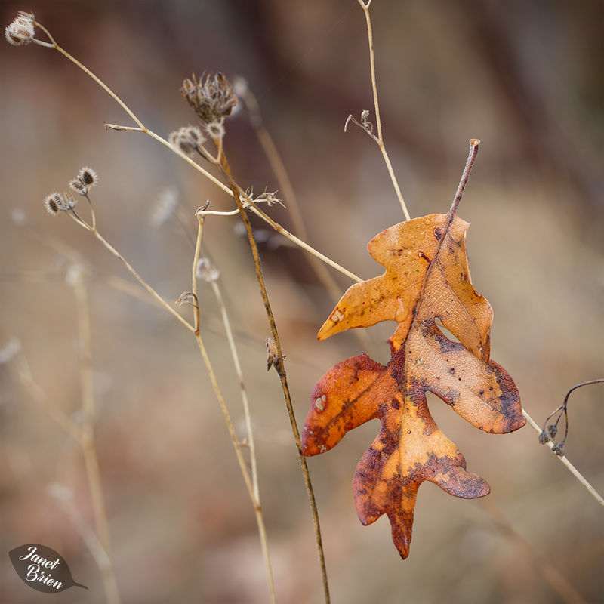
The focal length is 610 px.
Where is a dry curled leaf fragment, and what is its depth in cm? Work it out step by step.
Pixel: (414, 373)
Edges: (399, 551), (432, 216)
Size in the image = √((432 - 399)² + (551 - 216)²) = 337 px
True size ≈ 7.4 cm
Distance = focal length · true size / size in the image = 610 · 7.4 / 337 = 13.4 cm
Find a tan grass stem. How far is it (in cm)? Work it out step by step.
Pixel: (225, 413)
Edges: (198, 211), (273, 600)
Size in the image = √((273 - 198)² + (600 - 211)²) = 396 px
True size ≈ 9.7 cm
Distance = focal length · true size / size in the image = 610 · 9.7 / 396 = 14.9 cm
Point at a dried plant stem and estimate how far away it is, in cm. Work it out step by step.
Pixel: (241, 387)
Edges: (216, 280), (258, 502)
Size in the image = √((258 - 216)² + (502 - 280)²) = 226 px
True size ≈ 5.6 cm
Distance = focal length · true size / size in the image = 610 · 5.6 / 226 = 15.1 cm
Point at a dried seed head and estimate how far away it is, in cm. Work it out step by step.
Pixel: (210, 97)
Edges: (183, 85), (234, 106)
Size in the image = √((234 - 183)² + (106 - 85)²) = 55 px
True size ≈ 1.1 cm
Distance = focal length · true size / size in the image = 610 · 1.1 / 55 = 12.2 cm
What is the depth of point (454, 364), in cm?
13.6
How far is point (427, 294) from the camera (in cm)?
14.0
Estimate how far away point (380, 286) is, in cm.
13.6
